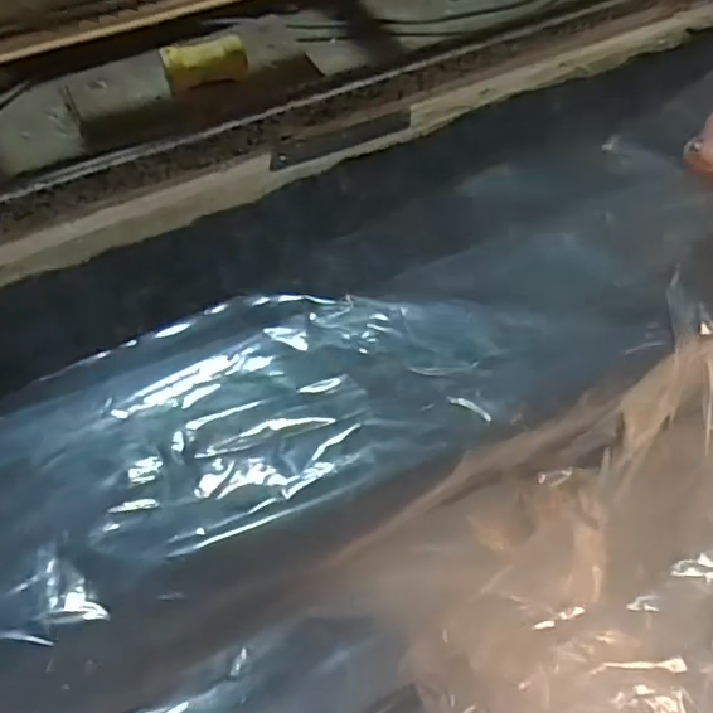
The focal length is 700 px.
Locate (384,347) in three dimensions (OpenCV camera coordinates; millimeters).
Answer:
(14, -5, 356)

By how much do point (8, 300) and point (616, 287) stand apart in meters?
0.318

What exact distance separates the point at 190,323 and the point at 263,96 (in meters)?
0.149

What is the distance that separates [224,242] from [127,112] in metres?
0.104

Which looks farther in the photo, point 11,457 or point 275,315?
point 275,315

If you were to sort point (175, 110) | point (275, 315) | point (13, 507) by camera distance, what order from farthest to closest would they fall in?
point (175, 110) > point (275, 315) > point (13, 507)

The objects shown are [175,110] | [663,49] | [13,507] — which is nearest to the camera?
[13,507]

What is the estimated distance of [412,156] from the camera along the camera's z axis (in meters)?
0.422

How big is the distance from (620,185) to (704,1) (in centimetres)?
23.2

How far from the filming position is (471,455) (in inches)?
13.25

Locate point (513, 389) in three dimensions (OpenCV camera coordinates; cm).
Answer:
(7.7, 1.6, 34.4)

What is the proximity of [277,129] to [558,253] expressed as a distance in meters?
0.180

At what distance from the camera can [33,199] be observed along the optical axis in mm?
377

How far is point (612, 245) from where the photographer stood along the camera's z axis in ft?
1.268

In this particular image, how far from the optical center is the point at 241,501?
313mm

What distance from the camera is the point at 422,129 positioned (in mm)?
444

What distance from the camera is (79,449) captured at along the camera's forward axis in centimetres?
32.3

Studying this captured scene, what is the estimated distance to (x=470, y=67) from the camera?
17.90 inches

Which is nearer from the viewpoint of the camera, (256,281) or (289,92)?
(256,281)

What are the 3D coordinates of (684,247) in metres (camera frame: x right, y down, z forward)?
(0.176, -0.058, 0.378)

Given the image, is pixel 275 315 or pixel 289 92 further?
pixel 289 92

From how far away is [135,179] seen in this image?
0.399 meters

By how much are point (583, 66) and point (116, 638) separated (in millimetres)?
439
